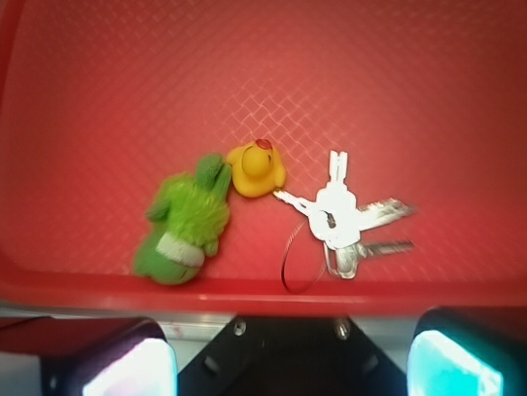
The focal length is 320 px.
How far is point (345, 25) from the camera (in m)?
0.206
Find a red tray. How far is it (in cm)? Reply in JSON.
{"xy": [439, 84], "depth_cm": 20.4}
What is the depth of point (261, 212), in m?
0.200
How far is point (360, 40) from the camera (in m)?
0.206
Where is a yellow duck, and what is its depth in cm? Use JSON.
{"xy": [259, 171], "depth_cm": 17.8}
